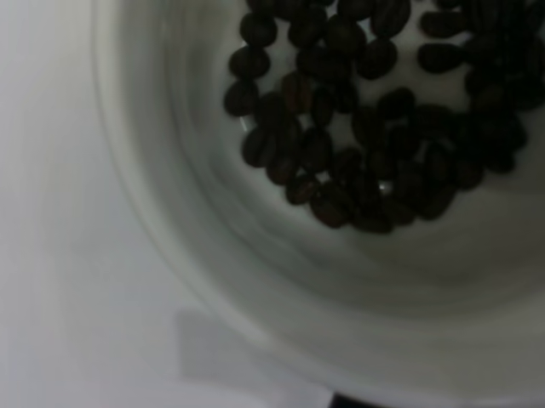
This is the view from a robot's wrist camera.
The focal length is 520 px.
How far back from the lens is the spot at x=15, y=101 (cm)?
About 16.0 cm.
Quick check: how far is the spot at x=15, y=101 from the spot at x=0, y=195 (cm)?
About 3.0 cm.
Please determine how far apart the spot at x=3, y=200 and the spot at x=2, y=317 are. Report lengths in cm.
About 4.1 cm.
